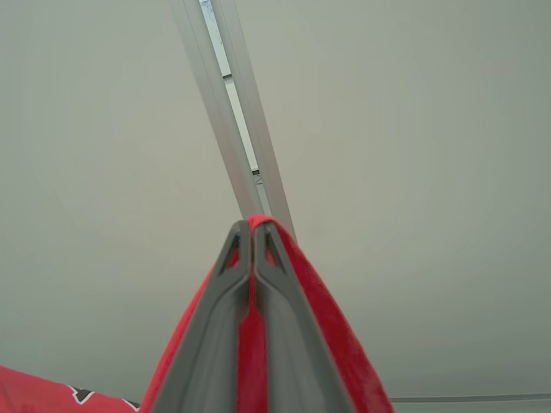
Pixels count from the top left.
What's the camera's distance to the point at [205, 153]?
A. 131cm
B. 49cm
C. 80cm
B
Camera-to-point at [356, 77] range?
A. 91cm
B. 21cm
C. 44cm
C
Please identify which of the point at [158, 101] and the point at [387, 268] is nearest the camera.
A. the point at [158, 101]
B. the point at [387, 268]
A
Tell me if the point at [128, 154] is nearer to the camera than 27cm.
A. No
B. Yes
A
